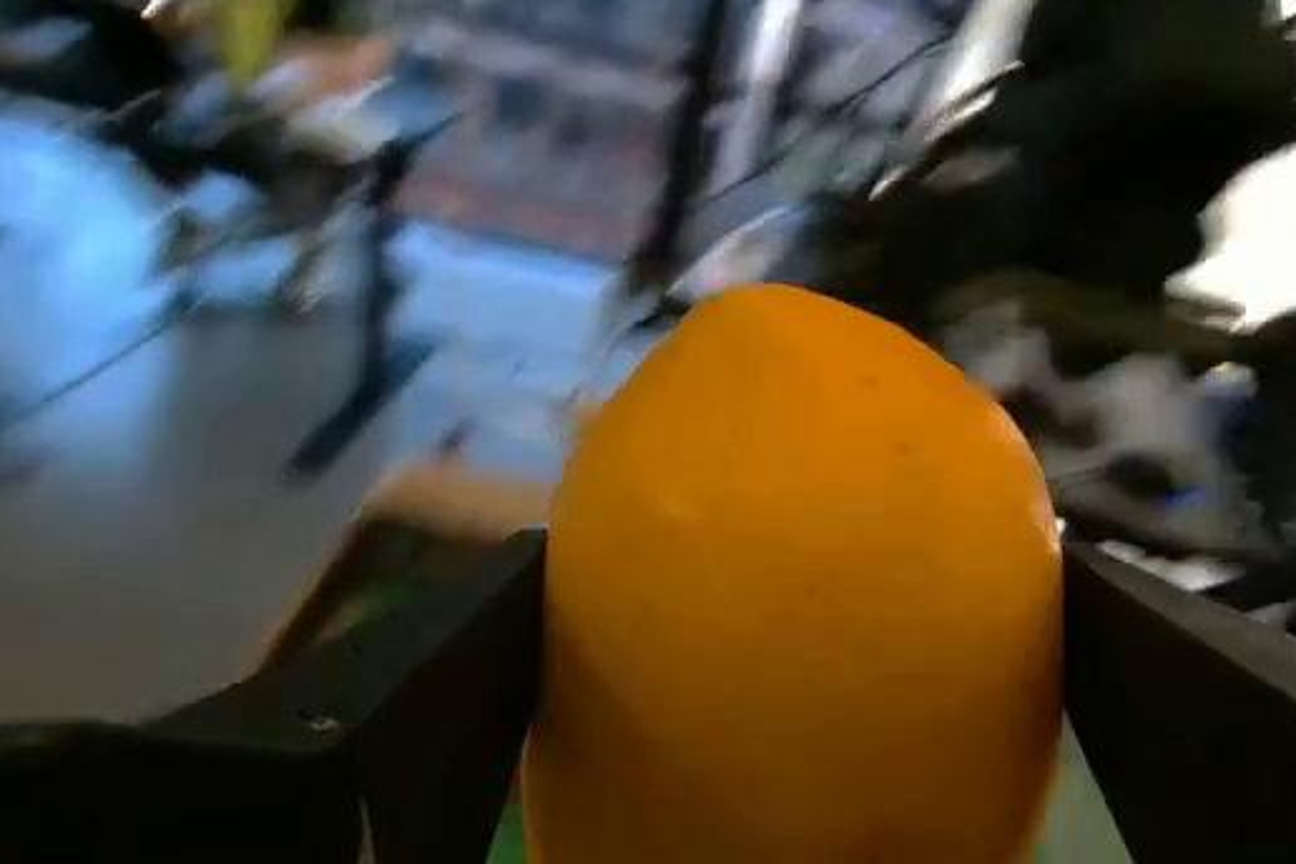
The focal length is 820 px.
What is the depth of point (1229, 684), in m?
0.072
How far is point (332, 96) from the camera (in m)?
1.727
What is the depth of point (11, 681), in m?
1.291
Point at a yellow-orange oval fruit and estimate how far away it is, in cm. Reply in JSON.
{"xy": [804, 604], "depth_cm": 8.2}
